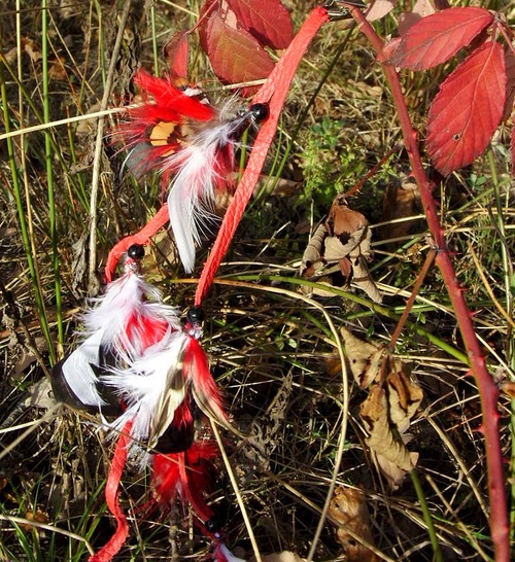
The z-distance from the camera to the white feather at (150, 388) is 46 centimetres.
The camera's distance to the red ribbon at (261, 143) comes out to 46 centimetres.
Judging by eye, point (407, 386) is 46 centimetres from the camera.
